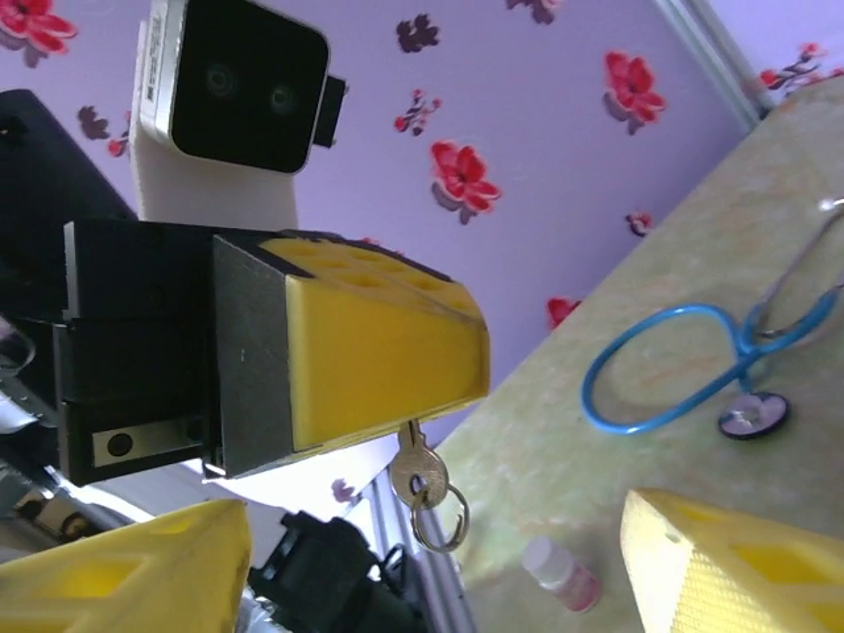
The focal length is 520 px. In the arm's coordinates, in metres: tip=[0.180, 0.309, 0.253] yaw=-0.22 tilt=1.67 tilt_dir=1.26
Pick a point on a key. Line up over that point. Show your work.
Key: at (422, 472)
Going straight down, the gripper lands: below the picture
Error right in the picture ≈ -0.006 m
Error up in the picture ≈ 0.022 m
Picture right, in the arm's axes = (cos(yaw), sin(yaw)) = (cos(-0.22), sin(-0.22)) = (0.976, -0.218)
Picture up, in the arm's axes = (-sin(yaw), cos(yaw)) = (0.218, 0.976)
Move = error right × picture right + error up × picture up = -0.006 × (0.976, -0.218) + 0.022 × (0.218, 0.976) = (-0.001, 0.023) m
New position = tip + move = (0.180, 0.309) + (-0.001, 0.023) = (0.179, 0.332) m
Length of the move = √((-0.001)² + 0.023²) = 0.023 m
Already lined up (within 0.02 m)? 0.023 ≥ 0.02, so no
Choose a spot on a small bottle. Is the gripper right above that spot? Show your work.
Small bottle: at (562, 574)
Going straight down, the gripper lands: below the picture
Error right in the picture ≈ -0.069 m
Error up in the picture ≈ 0.193 m
Picture right, in the arm's axes = (cos(yaw), sin(yaw)) = (cos(-0.22), sin(-0.22)) = (0.976, -0.218)
Picture up, in the arm's axes = (-sin(yaw), cos(yaw)) = (0.218, 0.976)
Move = error right × picture right + error up × picture up = -0.069 × (0.976, -0.218) + 0.193 × (0.218, 0.976) = (-0.025, 0.203) m
New position = tip + move = (0.180, 0.309) + (-0.025, 0.203) = (0.155, 0.512) m
Length of the move = √((-0.025)² + 0.203²) = 0.205 m
Lined up (within 0.02 m)? 0.205 ≥ 0.02, so no
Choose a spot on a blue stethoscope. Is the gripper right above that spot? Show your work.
Blue stethoscope: at (754, 416)
Going straight down, the gripper lands: below the picture
Error right in the picture ≈ 0.094 m
Error up in the picture ≈ 0.230 m
Picture right, in the arm's axes = (cos(yaw), sin(yaw)) = (cos(-0.22), sin(-0.22)) = (0.976, -0.218)
Picture up, in the arm's axes = (-sin(yaw), cos(yaw)) = (0.218, 0.976)
Move = error right × picture right + error up × picture up = 0.094 × (0.976, -0.218) + 0.230 × (0.218, 0.976) = (0.142, 0.204) m
New position = tip + move = (0.180, 0.309) + (0.142, 0.204) = (0.322, 0.513) m
Length of the move = √(0.142² + 0.204²) = 0.249 m
Lined up (within 0.02 m)? 0.249 ≥ 0.02, so no
